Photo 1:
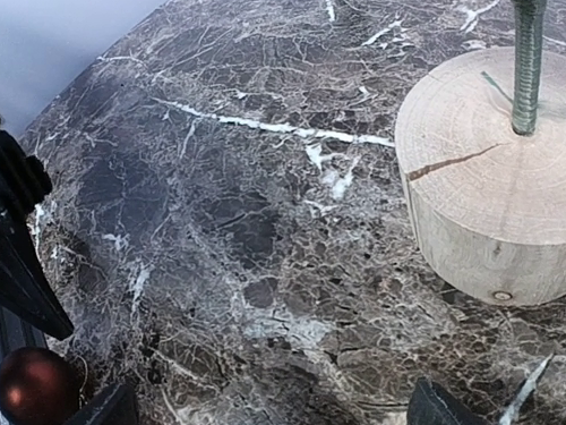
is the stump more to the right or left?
right
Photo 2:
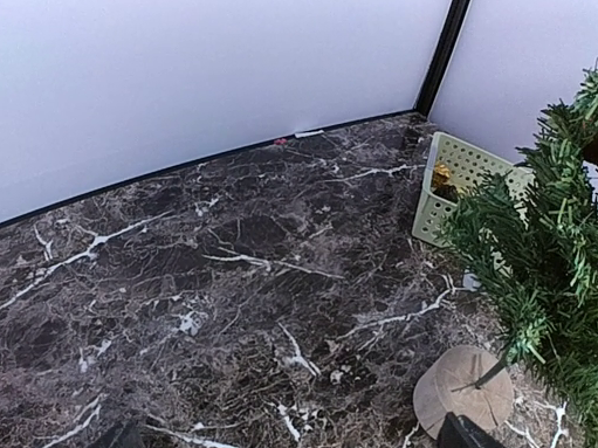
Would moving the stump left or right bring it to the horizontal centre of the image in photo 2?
left
